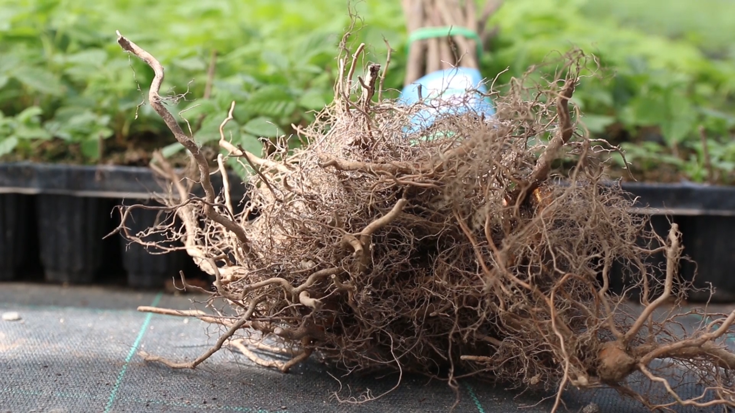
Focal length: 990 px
**Question:** How long is the green rubber band, measured along its longest visible side?
**Answer:** 0.054 metres

**Question:** Verify: width of the plastic pot at pixel column 71, row 236 > 0.03 metres?
**Answer:** yes

**Question:** Checking: how far is the green leaf at pixel column 39, row 80 from my camera right now?
**Answer:** 0.798 metres

**Question:** How far from the camera would you say the plastic pot at pixel column 71, row 236 is?
**Answer:** 0.748 metres

